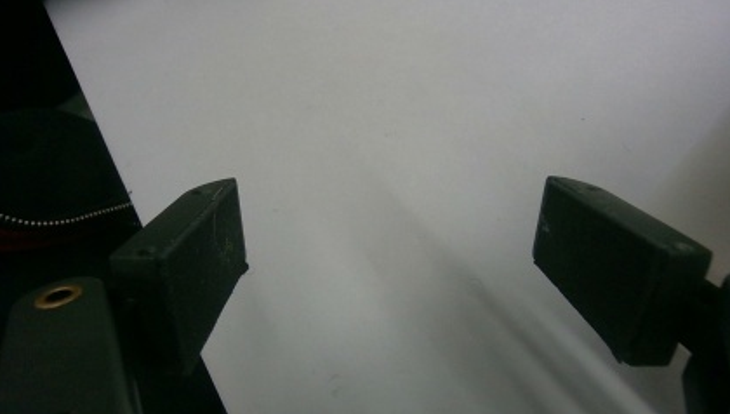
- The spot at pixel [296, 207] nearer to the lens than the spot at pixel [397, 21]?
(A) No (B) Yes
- (B)
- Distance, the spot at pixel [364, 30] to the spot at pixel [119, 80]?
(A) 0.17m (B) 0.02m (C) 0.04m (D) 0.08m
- (A)
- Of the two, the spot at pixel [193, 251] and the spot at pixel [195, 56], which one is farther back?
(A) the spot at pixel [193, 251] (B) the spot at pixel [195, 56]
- (B)
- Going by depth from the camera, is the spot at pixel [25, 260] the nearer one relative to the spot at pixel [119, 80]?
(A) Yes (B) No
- (A)
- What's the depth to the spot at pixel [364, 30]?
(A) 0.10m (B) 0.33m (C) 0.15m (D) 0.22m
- (D)
